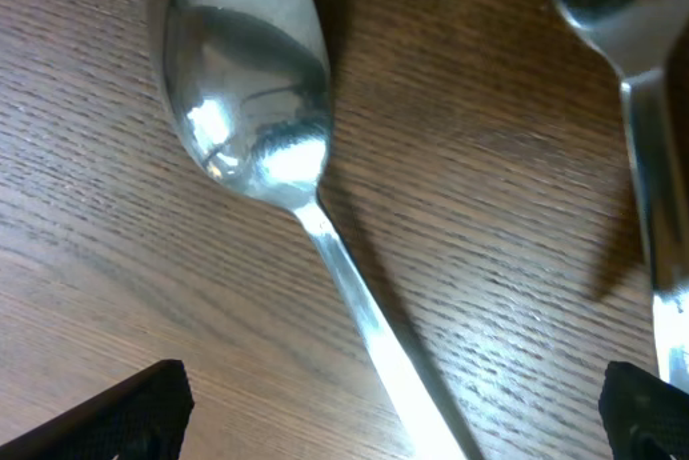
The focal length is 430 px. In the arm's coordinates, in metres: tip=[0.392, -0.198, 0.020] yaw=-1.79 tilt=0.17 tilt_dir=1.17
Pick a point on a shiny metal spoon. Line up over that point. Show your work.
Shiny metal spoon: at (629, 19)
Spot straight below the gripper: (407, 309)
Gap right in the picture ≈ 0.040 m
Gap up in the picture ≈ 0.072 m
Picture right, in the arm's axes = (cos(yaw), sin(yaw)) = (cos(-1.79), sin(-1.79)) = (-0.217, -0.976)
Picture up, in the arm's axes = (-sin(yaw), cos(yaw)) = (0.976, -0.217)
Move = gap right · picture right + gap up · picture up = 0.040 · (-0.217, -0.976) + 0.072 · (0.976, -0.217) = (0.062, -0.055) m
New position = tip + move = (0.392, -0.198) + (0.062, -0.055) = (0.454, -0.253) m
Distance to move = √(0.062² + (-0.055)²) = 0.083 m
Lined up before moving (within 0.02 m)? 0.083 ≥ 0.02, so no
